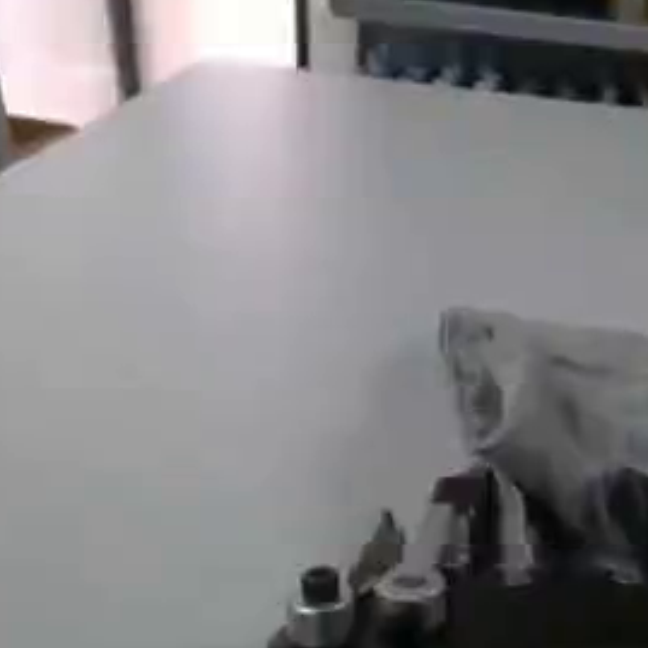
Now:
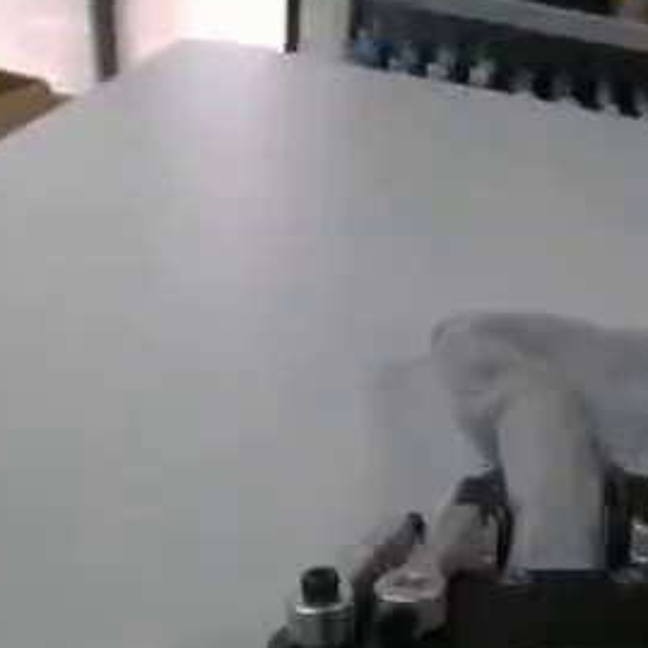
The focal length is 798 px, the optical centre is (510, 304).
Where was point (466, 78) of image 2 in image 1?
[471, 86]
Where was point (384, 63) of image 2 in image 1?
[392, 78]
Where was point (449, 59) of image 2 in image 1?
[454, 73]
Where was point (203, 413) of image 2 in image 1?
[221, 370]
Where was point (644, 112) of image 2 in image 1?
[647, 110]
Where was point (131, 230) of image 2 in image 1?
[154, 229]
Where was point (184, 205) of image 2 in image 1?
[200, 207]
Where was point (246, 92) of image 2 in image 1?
[255, 108]
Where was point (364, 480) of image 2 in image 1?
[360, 416]
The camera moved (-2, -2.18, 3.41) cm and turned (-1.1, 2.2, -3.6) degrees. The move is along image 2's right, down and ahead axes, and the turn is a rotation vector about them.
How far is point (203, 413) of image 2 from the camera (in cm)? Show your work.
Same point in image 1: (221, 370)
Lens distortion: small
With the camera's turn undone = (221, 370) rotated by (1.1, -2.2, 3.6) degrees = (183, 336)
Disparity in y = 336 − 413 = -77 px
Pixels from centre = 336 − 304 = 32 px
Depth = (focal length × move down − pixels from centre × move ahead) ÷ disparity = (798 × (-2.18) − 32 × 3.41) ÷ (-77) = (-1739.64 − 109.12) ÷ (-77) = -1848.76 ÷ (-77) = 24.0 cm
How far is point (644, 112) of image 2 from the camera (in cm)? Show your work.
Same point in image 1: (647, 110)
Lens distortion: small
With the camera's turn undone = (647, 110) rotated by (1.1, -2.2, 3.6) degrees = (629, 103)
Disparity in x = 629 − 644 = -15 px
Pixels from centre = 629 − 510 = 119 px
Depth = (focal length × move right − pixels from centre × move ahead) ÷ disparity = (798 × (-2) − 119 × 3.41) ÷ (-15) = (-1596 − 405.79) ÷ (-15) = -2001.79 ÷ (-15) = 133.5 cm
